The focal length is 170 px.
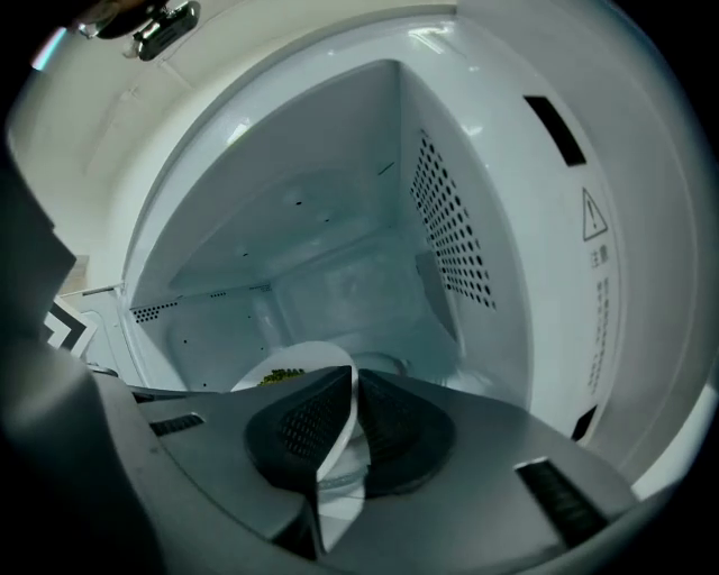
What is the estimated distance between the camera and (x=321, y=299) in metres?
0.318

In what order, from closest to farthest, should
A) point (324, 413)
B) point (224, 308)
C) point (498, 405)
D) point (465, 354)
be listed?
point (498, 405) < point (324, 413) < point (465, 354) < point (224, 308)

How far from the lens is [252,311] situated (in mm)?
294

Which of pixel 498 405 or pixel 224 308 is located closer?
pixel 498 405

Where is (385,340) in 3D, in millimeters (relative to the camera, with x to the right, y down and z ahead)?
(47, 91, 272)

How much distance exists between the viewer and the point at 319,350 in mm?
152

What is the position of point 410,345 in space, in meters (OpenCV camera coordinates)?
(0.076, 0.085, 0.229)

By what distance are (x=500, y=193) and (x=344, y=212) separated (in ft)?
0.580

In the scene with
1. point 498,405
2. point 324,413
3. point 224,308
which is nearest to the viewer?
point 498,405

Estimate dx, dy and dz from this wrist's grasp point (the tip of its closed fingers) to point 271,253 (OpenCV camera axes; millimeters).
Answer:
(-114, -99, 115)

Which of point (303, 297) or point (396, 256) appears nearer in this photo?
point (396, 256)

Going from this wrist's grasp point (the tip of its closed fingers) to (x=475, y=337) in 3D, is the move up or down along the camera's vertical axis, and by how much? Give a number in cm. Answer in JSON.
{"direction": "up", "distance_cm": 2.8}

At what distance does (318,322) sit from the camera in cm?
32.9

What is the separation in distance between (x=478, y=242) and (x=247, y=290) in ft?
1.111

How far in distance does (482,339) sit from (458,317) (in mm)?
29

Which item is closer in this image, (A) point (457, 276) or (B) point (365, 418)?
(A) point (457, 276)

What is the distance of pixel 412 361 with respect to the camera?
0.635 ft

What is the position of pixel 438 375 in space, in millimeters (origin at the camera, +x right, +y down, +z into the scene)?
(81, 90, 149)

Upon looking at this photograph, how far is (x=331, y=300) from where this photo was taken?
0.315 metres

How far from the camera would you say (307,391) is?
0.234ft

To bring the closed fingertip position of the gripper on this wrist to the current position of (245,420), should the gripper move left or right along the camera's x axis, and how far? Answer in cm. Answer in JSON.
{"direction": "left", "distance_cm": 3.3}

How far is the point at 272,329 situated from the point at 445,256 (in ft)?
1.123

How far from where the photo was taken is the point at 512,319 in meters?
0.035

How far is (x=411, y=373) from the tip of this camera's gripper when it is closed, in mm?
104

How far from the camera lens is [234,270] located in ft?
0.692

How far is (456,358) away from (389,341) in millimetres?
142

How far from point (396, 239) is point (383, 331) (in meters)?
0.161
